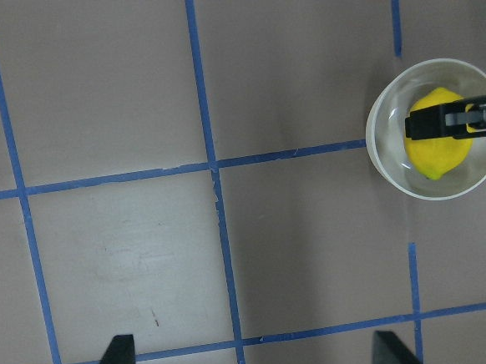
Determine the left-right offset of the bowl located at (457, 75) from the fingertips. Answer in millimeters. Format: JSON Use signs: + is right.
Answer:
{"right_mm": 245}
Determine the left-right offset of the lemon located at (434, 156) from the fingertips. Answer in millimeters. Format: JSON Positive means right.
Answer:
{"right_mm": 222}
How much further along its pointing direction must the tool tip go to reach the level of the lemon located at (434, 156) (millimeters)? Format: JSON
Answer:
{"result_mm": 280}
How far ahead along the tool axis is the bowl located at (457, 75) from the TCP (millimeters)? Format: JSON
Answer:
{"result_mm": 287}
